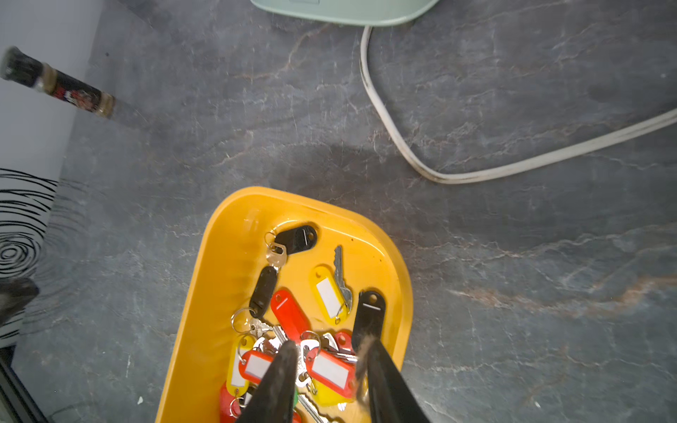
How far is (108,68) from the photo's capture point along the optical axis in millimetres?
418

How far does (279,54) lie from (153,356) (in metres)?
0.371

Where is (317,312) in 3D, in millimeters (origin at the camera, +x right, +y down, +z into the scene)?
(-13, 86, 213)

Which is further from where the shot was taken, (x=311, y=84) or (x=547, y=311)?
(x=311, y=84)

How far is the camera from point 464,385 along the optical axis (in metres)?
0.166

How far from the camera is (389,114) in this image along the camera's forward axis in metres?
0.209

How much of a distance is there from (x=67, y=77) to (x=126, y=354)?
38.4cm

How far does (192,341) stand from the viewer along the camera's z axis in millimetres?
200

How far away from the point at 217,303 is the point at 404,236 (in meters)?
0.172

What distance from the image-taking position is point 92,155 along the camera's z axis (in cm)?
40.6

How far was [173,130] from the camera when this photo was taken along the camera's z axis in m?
0.326

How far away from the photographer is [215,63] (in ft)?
1.007

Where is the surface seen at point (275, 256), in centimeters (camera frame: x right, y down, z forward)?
(-5.6, 4.3, 23.4)

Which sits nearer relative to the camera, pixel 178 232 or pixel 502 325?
pixel 502 325

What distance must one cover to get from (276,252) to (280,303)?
44 millimetres

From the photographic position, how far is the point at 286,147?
9.81 inches

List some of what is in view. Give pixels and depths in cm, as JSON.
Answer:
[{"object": "spice jar", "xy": [69, 91], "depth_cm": 35.0}, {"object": "keys", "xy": [288, 315], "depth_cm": 21.9}, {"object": "storage box", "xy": [219, 264], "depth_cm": 20.5}]

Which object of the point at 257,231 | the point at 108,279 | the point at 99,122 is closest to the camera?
the point at 257,231
